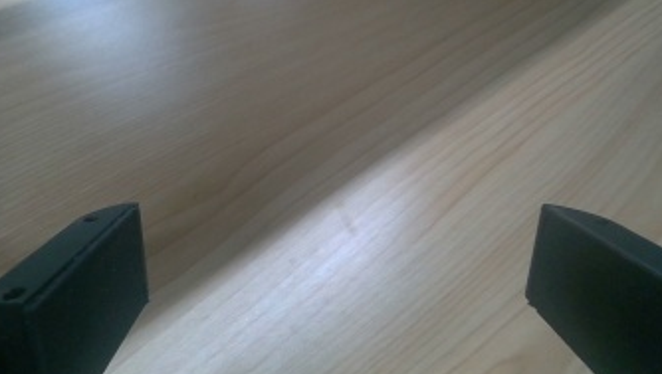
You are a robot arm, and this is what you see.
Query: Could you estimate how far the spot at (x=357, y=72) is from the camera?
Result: 9.3 in or so.
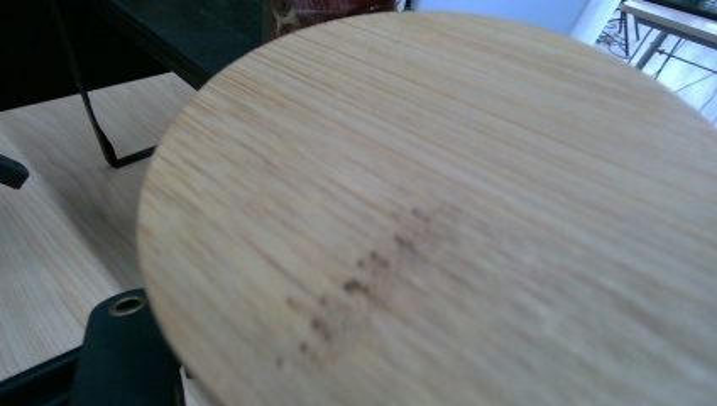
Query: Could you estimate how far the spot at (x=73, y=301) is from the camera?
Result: 10.8 in or so.
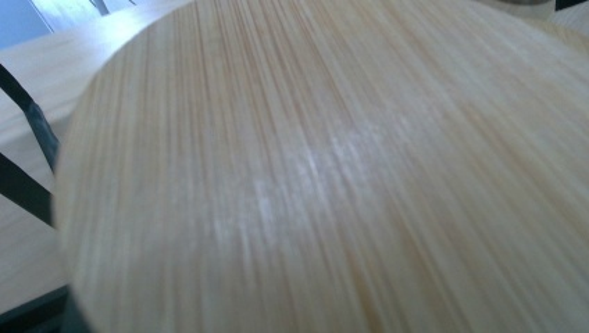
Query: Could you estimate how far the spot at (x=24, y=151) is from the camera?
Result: 10.4 in or so.
